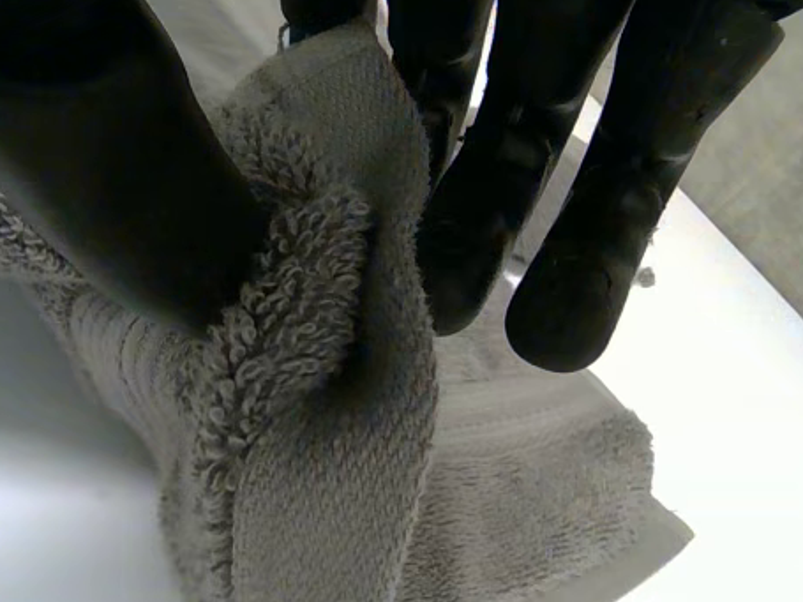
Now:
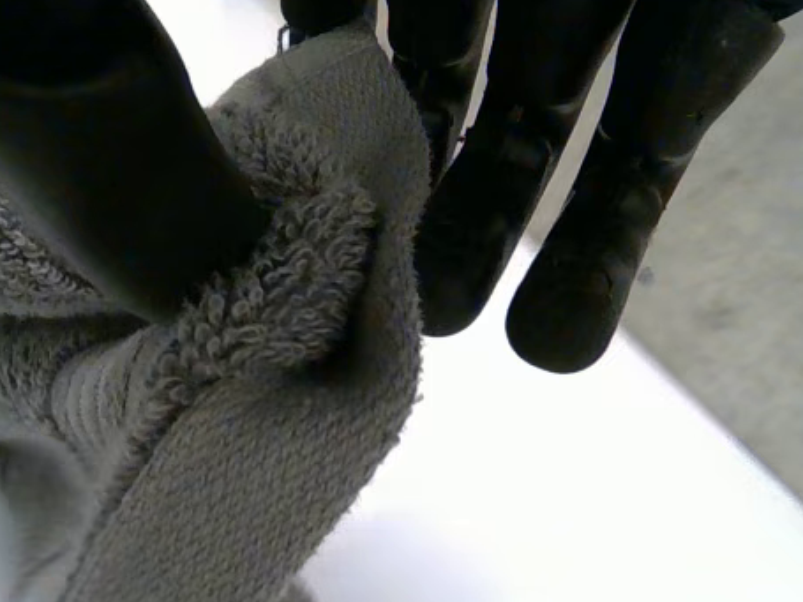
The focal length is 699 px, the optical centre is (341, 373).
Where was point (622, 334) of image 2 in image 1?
out of view
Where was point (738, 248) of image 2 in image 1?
out of view
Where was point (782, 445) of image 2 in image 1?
out of view
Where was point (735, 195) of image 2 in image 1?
out of view
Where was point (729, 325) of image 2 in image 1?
out of view
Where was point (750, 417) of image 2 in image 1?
out of view
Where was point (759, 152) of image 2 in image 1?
out of view
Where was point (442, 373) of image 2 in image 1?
[666, 320]
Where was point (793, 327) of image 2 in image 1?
out of view
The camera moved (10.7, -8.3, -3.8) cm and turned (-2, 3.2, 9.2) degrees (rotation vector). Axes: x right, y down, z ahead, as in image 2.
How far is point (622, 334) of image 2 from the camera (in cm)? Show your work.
Same point in image 1: out of view, so can't triangulate
Depth by eye ~ 68.0 cm
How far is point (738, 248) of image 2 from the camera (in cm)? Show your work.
Same point in image 1: out of view, so can't triangulate
Depth by eye ~ 59.6 cm
